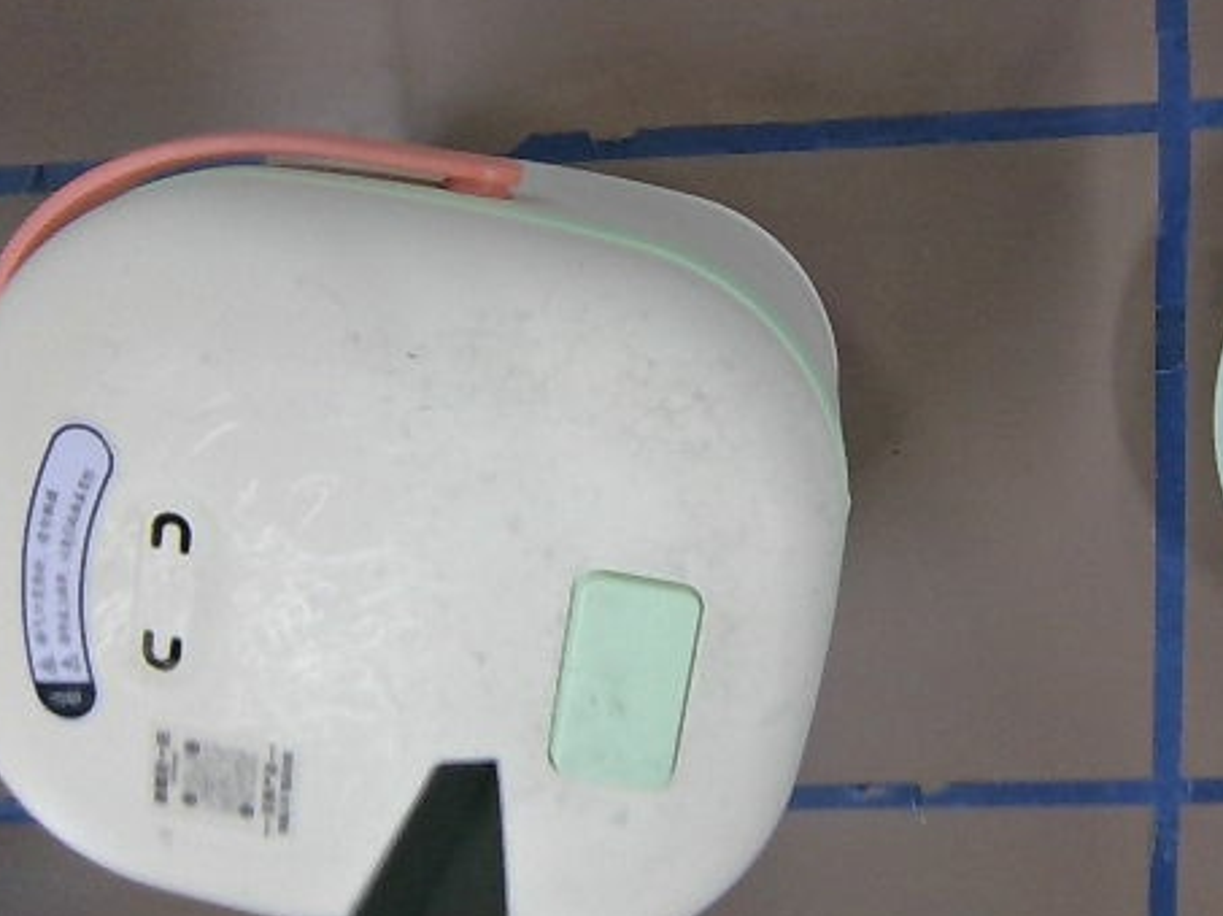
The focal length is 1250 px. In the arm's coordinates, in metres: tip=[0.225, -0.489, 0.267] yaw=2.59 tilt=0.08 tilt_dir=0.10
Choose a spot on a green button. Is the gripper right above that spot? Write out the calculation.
Green button: pixel (630, 625)
Where the gripper would land: (874, 383)
Gap right in the image ≈ -0.049 m
Gap up in the image ≈ -0.012 m
Image right, in the arm's axes = (cos(yaw), sin(yaw)) = (cos(2.59), sin(2.59)) = (-0.852, 0.524)
Image up, in the arm's axes = (-sin(yaw), cos(yaw)) = (-0.524, -0.852)
Move = gap right * image right + gap up * image up = -0.049 * (-0.852, 0.524) + (-0.012) * (-0.524, -0.852) = (0.048, -0.015) m
New position = tip + move = (0.225, -0.489) + (0.048, -0.015) = (0.273, -0.504) m
Length of the move = sqrt(0.048^2 + (-0.015)^2) = 0.050 m
Lined up (within 0.02 m)? 0.050 >= 0.02, so no
